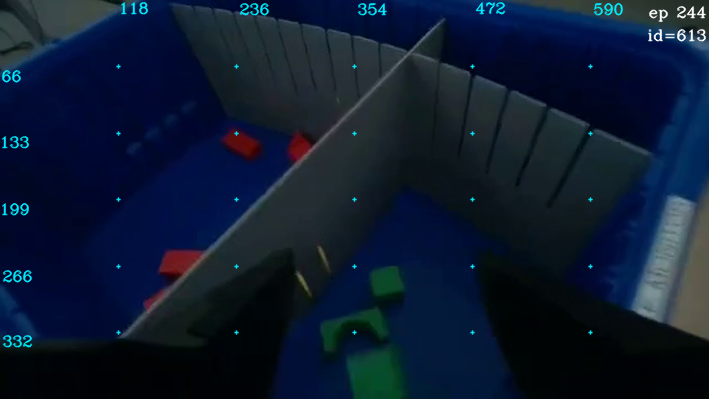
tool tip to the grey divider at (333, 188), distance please ~0.205 m
